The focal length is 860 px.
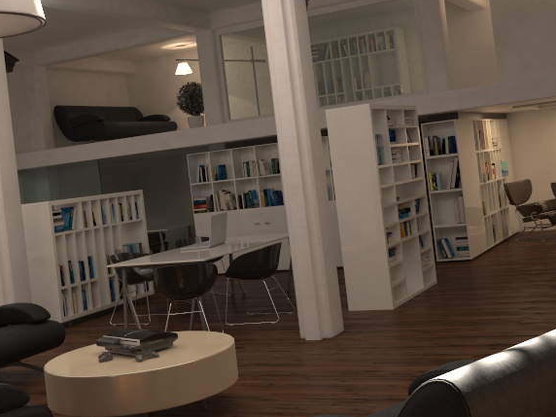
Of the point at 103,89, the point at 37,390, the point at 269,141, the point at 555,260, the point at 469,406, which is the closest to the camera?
the point at 469,406

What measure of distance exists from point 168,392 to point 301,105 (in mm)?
4176

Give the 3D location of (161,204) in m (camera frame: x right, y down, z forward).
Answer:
(-3.13, -0.11, 23.21)

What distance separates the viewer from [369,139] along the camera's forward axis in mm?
11252

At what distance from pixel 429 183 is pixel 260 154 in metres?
3.52

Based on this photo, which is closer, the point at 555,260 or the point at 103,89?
the point at 555,260

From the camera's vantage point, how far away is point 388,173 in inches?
466

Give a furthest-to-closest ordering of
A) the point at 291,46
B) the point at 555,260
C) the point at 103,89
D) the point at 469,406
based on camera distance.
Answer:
the point at 103,89
the point at 555,260
the point at 291,46
the point at 469,406

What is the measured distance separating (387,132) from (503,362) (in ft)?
27.8

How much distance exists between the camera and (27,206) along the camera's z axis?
12882 mm

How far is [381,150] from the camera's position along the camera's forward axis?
38.5 ft

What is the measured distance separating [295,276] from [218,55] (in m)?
8.65

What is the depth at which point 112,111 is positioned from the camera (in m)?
21.8

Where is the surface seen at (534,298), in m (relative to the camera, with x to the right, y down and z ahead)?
(3.22, 1.13, 10.92)

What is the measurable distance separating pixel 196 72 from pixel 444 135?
888 centimetres

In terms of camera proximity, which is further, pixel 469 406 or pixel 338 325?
pixel 338 325

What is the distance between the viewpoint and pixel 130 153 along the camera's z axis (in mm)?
17599

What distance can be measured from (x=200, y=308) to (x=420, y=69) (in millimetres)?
6972

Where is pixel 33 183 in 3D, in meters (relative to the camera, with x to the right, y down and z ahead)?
(-5.49, -0.57, 19.35)

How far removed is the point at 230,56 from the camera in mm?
17574

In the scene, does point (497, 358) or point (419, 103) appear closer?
point (497, 358)

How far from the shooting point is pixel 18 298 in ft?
39.9

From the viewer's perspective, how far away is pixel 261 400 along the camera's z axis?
300 inches
